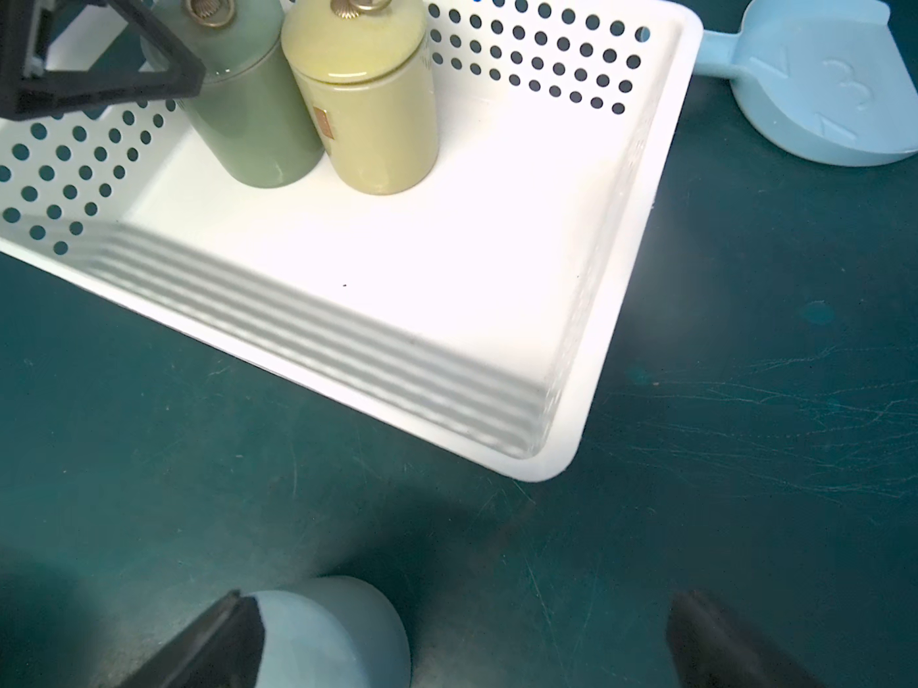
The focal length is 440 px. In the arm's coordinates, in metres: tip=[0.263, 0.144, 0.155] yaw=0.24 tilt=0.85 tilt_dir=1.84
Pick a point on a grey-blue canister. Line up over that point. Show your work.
Grey-blue canister: at (332, 656)
Going straight down, the gripper lands at: (467, 595)
Gap right in the picture ≈ -0.045 m
Gap up in the picture ≈ -0.014 m
Picture right, in the arm's axes = (cos(yaw), sin(yaw)) = (cos(0.24), sin(0.24)) = (0.971, 0.238)
Picture up, in the arm's axes = (-sin(yaw), cos(yaw)) = (-0.238, 0.971)
Move = gap right · picture right + gap up · picture up = -0.045 · (0.971, 0.238) + (-0.014) · (-0.238, 0.971) = (-0.040, -0.024) m
Target = tip + move = (0.263, 0.144) + (-0.040, -0.024) = (0.223, 0.120) m
Distance to move = √((-0.040)² + (-0.024)²) = 0.047 m
Lined up to begin with (within 0.02 m)? 0.047 ≥ 0.02, so no
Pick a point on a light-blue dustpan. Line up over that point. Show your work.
Light-blue dustpan: at (829, 88)
Going straight down, the gripper lands at: (467, 595)
Gap right in the picture ≈ 0.267 m
Gap up in the picture ≈ 0.320 m
Picture right, in the arm's axes = (cos(yaw), sin(yaw)) = (cos(0.24), sin(0.24)) = (0.971, 0.238)
Picture up, in the arm's axes = (-sin(yaw), cos(yaw)) = (-0.238, 0.971)
Move = gap right · picture right + gap up · picture up = 0.267 · (0.971, 0.238) + 0.320 · (-0.238, 0.971) = (0.183, 0.374) m
Target = tip + move = (0.263, 0.144) + (0.183, 0.374) = (0.446, 0.518) m
Distance to move = √(0.183² + 0.374²) = 0.416 m
Lined up to begin with (within 0.02 m)? 0.416 ≥ 0.02, so no
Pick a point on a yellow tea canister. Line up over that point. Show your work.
Yellow tea canister: at (365, 108)
Going straight down, the gripper lands at: (467, 595)
Gap right in the picture ≈ -0.056 m
Gap up in the picture ≈ 0.231 m
Picture right, in the arm's axes = (cos(yaw), sin(yaw)) = (cos(0.24), sin(0.24)) = (0.971, 0.238)
Picture up, in the arm's axes = (-sin(yaw), cos(yaw)) = (-0.238, 0.971)
Move = gap right · picture right + gap up · picture up = -0.056 · (0.971, 0.238) + 0.231 · (-0.238, 0.971) = (-0.109, 0.211) m
Target = tip + move = (0.263, 0.144) + (-0.109, 0.211) = (0.154, 0.355) m
Distance to move = √((-0.109)² + 0.211²) = 0.237 m
Lined up to begin with (within 0.02 m)? 0.237 ≥ 0.02, so no
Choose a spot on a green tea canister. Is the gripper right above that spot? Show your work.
Green tea canister: at (254, 123)
Going straight down, the gripper lands at: (467, 595)
Gap right in the picture ≈ -0.128 m
Gap up in the picture ≈ 0.243 m
Picture right, in the arm's axes = (cos(yaw), sin(yaw)) = (cos(0.24), sin(0.24)) = (0.971, 0.238)
Picture up, in the arm's axes = (-sin(yaw), cos(yaw)) = (-0.238, 0.971)
Move = gap right · picture right + gap up · picture up = -0.128 · (0.971, 0.238) + 0.243 · (-0.238, 0.971) = (-0.182, 0.205) m
Target = tip + move = (0.263, 0.144) + (-0.182, 0.205) = (0.081, 0.349) m
Distance to move = √((-0.182)² + 0.205²) = 0.274 m
Lined up (within 0.02 m)? 0.274 ≥ 0.02, so no
